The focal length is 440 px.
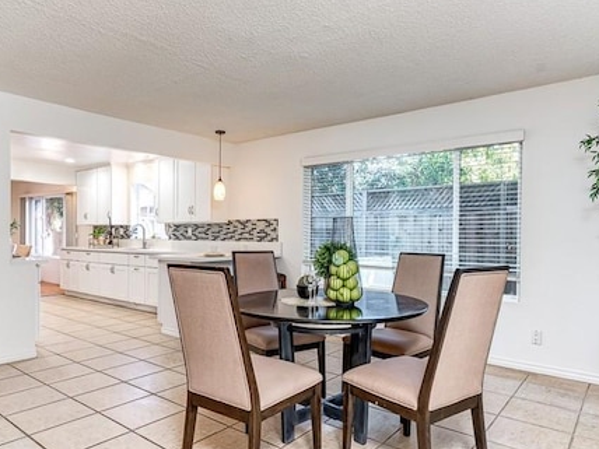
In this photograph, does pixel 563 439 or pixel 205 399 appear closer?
pixel 205 399

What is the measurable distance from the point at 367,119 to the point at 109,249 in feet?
14.2

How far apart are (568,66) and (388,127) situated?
1.64m

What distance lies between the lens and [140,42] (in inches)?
108

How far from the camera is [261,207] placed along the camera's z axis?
218 inches

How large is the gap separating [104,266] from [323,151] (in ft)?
12.9

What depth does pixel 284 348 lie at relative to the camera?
244cm

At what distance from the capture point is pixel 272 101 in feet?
13.0

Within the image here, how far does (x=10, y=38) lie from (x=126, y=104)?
1364mm

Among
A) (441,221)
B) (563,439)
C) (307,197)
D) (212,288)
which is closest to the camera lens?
(212,288)

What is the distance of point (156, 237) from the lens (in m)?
6.85

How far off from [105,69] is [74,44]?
16.4 inches

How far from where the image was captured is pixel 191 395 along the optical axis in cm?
202

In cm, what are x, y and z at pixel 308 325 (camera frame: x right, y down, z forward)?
(4, 48, 209)

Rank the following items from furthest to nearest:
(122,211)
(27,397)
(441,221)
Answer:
1. (122,211)
2. (441,221)
3. (27,397)

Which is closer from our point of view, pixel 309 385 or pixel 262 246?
pixel 309 385

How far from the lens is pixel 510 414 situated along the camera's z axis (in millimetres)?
2756

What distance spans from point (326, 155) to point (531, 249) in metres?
2.24

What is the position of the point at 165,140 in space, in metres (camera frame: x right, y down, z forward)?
(-1.52, -0.95, 5.03)

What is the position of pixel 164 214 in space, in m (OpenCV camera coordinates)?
(-1.88, -0.13, 6.15)

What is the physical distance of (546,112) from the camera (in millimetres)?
3566

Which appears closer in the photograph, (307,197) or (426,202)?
(426,202)

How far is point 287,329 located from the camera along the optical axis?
237cm
